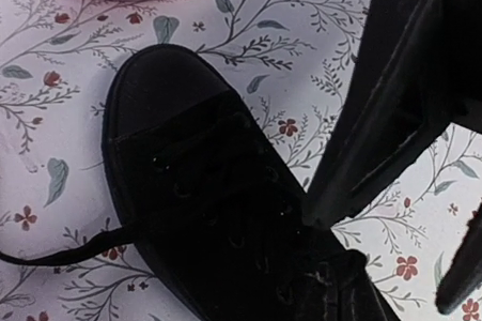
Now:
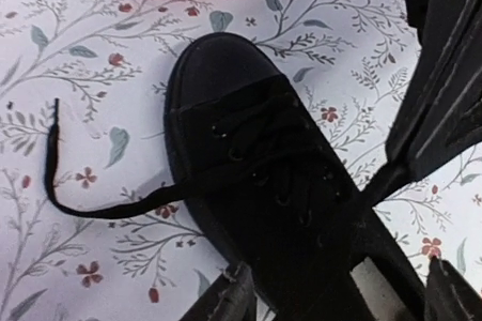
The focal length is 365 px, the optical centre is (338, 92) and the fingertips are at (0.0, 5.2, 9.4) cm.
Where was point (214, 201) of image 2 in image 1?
[161, 245]
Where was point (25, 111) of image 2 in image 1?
out of view
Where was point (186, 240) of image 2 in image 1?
[138, 282]
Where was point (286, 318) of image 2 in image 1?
out of view
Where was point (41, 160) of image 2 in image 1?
out of view
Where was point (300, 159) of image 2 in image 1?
[253, 195]
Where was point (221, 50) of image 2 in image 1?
[162, 66]
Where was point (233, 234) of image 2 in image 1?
[184, 280]
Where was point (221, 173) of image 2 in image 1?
[166, 212]
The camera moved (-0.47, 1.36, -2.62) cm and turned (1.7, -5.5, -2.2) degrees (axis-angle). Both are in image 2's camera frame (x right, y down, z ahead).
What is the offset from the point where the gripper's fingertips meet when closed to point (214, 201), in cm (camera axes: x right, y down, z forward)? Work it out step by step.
Match in image 1: (161, 245)
Lens distortion: too large to triangulate
Depth by eye ≈ 16.8 cm
Right of the camera ≈ -6.2 cm
Down from the camera ≈ 5.4 cm
From the fingertips = (right, down, depth) − fingertips = (-6.2, 5.4, 16.8) − (0.0, 5.2, 9.4) = (-6.2, 0.2, 7.4) cm
Between the fingers? no
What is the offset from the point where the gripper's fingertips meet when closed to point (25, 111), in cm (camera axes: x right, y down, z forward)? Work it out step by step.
Match in image 1: out of view, so can't triangulate
Depth by eye ≈ 16.9 cm
Right of the camera ≈ -19.5 cm
Down from the camera ≈ 1.2 cm
From the fingertips = (right, down, depth) − fingertips = (-19.5, 1.2, 16.9) − (0.0, 5.2, 9.4) = (-19.5, -4.0, 7.5) cm
Between the fingers? no
